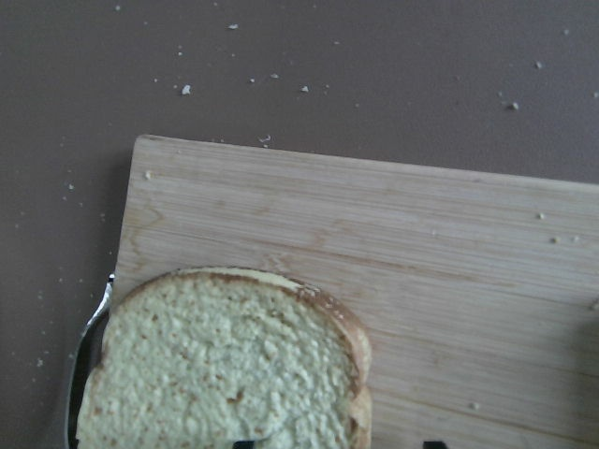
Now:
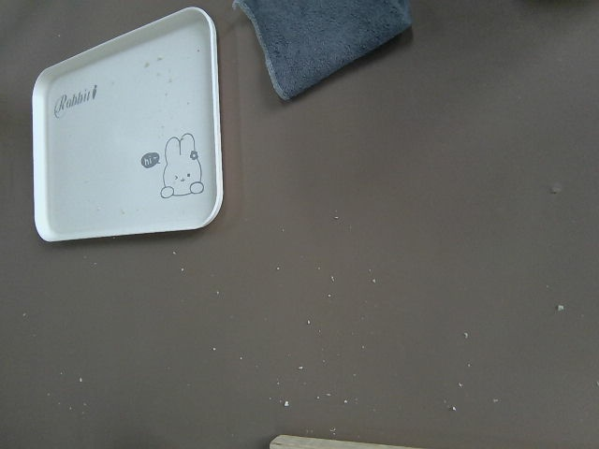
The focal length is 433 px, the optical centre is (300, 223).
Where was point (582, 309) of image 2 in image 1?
out of view
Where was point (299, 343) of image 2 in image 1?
out of view
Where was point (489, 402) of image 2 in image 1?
[578, 99]
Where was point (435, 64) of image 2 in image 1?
out of view
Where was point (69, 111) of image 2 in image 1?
out of view
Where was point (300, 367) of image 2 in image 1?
[234, 26]
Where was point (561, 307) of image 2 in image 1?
out of view
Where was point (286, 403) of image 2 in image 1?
[188, 89]
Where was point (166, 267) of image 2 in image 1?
out of view
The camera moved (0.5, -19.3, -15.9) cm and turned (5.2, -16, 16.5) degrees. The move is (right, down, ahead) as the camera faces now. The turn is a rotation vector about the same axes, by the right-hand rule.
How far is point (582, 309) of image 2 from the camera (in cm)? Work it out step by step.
In image 1: out of view, so can't triangulate
Estimated depth ~ 27.2 cm
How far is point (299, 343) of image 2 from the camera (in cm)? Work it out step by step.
In image 1: out of view, so can't triangulate
Estimated depth ~ 37.3 cm
